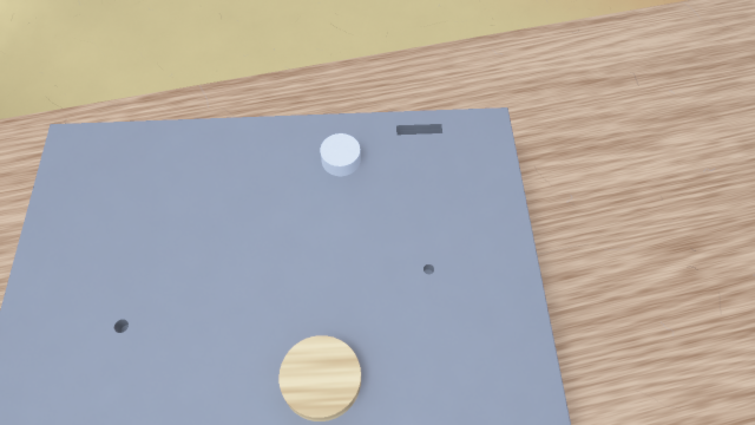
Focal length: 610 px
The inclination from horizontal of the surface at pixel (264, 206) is 0 degrees.
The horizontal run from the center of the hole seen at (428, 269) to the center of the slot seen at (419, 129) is 7 cm.
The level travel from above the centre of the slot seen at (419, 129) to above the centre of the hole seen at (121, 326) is 14 cm.
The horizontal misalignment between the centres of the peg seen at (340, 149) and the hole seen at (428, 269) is 6 cm.
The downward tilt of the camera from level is 61 degrees.
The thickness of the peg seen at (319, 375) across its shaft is 3 cm.
